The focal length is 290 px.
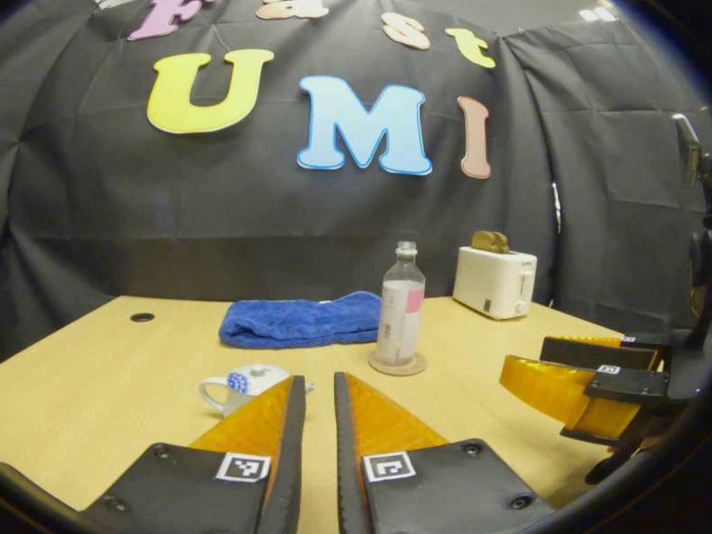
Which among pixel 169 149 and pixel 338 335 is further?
pixel 169 149

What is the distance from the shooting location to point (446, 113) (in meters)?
0.769

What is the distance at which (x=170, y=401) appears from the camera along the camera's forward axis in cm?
26.7

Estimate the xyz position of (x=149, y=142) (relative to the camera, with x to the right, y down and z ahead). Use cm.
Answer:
(-52.7, -36.8, 53.2)

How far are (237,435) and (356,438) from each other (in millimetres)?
42

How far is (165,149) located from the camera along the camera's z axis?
556 mm

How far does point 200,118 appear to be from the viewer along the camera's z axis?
567 mm

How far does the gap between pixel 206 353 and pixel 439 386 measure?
14.84 inches

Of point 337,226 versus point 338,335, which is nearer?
point 338,335

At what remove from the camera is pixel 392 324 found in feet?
1.358

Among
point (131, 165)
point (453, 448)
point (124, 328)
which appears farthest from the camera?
point (131, 165)

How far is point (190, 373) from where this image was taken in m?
0.350

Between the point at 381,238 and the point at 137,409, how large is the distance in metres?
0.701

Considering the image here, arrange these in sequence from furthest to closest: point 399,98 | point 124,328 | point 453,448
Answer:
point 399,98 > point 124,328 > point 453,448

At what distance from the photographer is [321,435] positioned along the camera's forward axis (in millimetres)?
258

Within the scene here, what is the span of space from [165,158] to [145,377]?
0.596 m

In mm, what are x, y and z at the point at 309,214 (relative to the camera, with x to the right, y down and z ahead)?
(-117, -152, 712)

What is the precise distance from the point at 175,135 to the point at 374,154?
1.788ft

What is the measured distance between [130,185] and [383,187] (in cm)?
68.5

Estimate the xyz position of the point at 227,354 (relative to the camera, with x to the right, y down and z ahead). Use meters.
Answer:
(-0.213, 0.172, 0.431)

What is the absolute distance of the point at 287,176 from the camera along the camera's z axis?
26.74 inches

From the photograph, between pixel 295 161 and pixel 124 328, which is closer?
pixel 124 328

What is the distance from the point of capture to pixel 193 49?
20.14 inches
